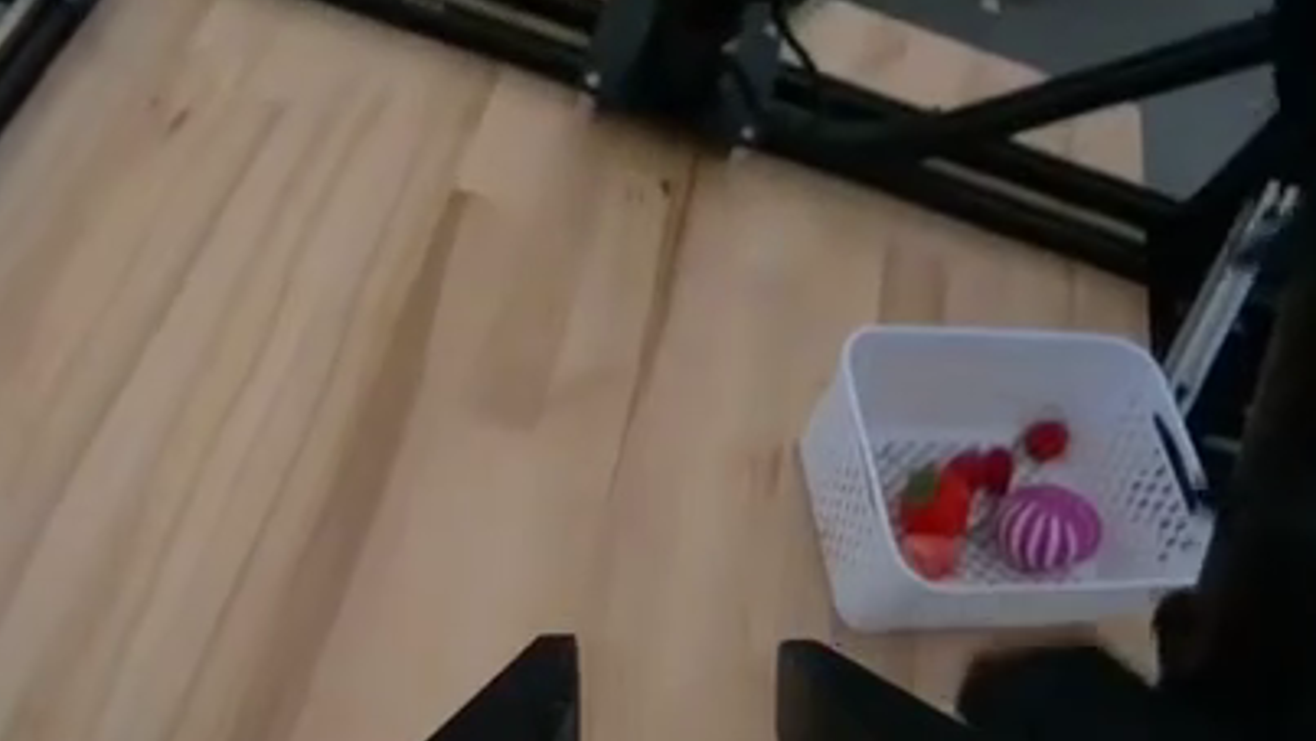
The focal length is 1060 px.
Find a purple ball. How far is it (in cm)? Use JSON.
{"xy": [1053, 530], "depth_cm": 58.2}
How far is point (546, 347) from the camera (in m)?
0.613
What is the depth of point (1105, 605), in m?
0.545
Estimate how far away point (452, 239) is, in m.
0.634
